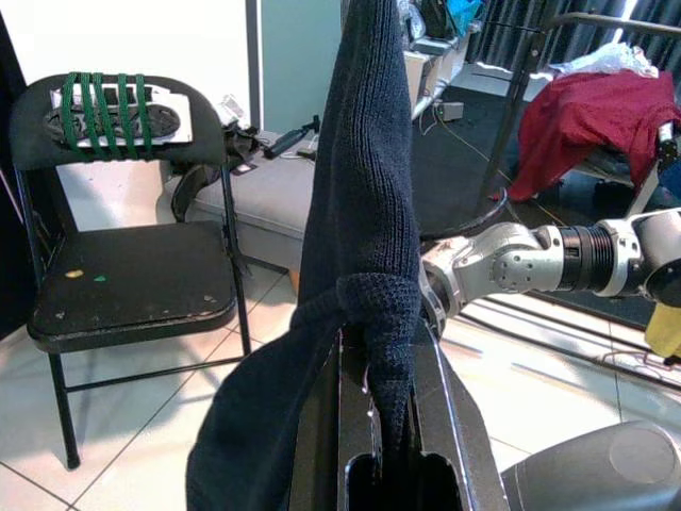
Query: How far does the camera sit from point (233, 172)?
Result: 121.9cm, roughly.
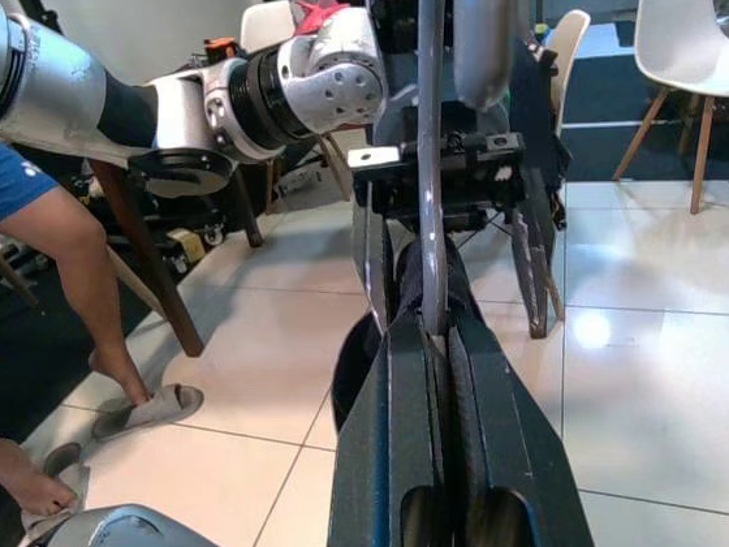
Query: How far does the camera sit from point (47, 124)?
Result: 30.3cm, roughly.
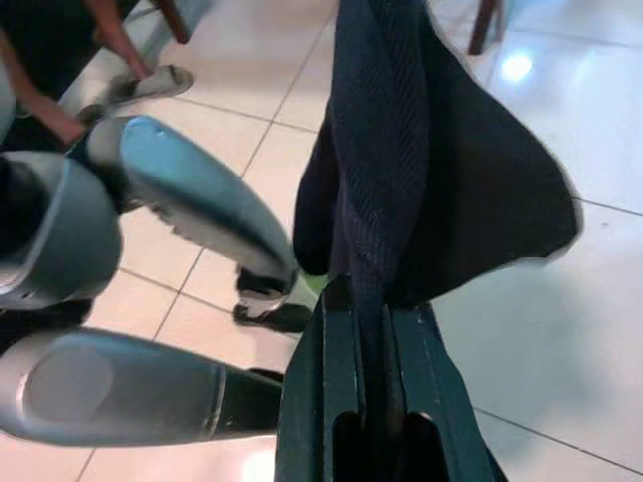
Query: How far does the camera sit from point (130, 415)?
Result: 33.4cm, roughly.
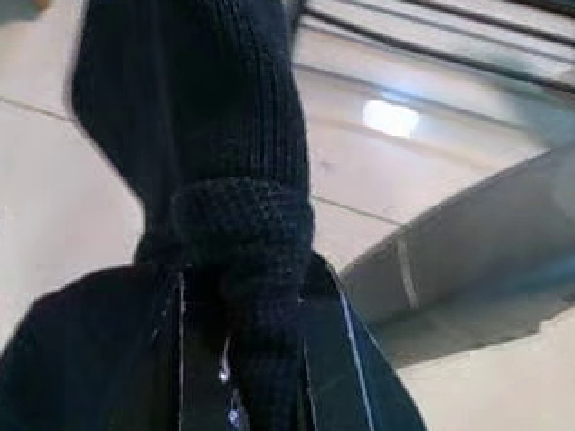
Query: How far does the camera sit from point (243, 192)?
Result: 8.3cm, roughly.
